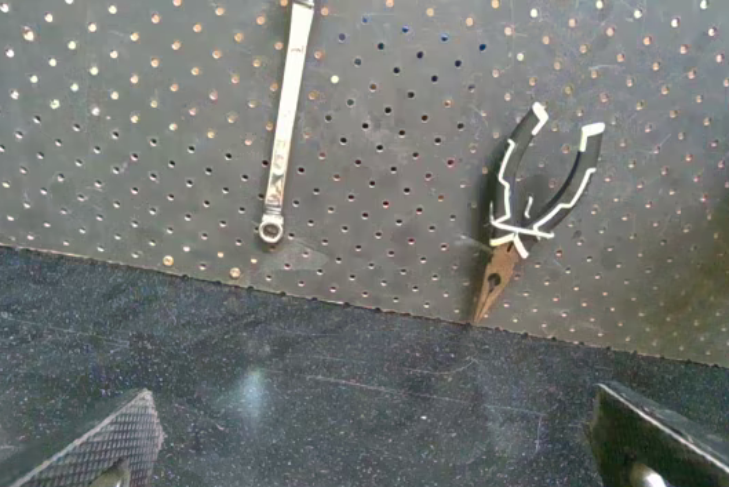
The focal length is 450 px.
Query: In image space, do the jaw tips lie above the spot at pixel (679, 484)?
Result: yes
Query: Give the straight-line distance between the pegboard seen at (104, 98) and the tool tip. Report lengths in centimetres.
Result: around 29.8 centimetres
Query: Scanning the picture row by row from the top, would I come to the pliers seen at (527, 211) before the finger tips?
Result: yes
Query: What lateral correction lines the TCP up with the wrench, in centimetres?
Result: 8.1 centimetres to the left
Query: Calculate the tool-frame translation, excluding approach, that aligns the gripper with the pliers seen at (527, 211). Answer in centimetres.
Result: 10.6 centimetres to the right; 4.9 centimetres down
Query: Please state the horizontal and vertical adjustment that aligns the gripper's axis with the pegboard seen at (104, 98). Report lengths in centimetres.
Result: 18.9 centimetres to the left; 3.2 centimetres up
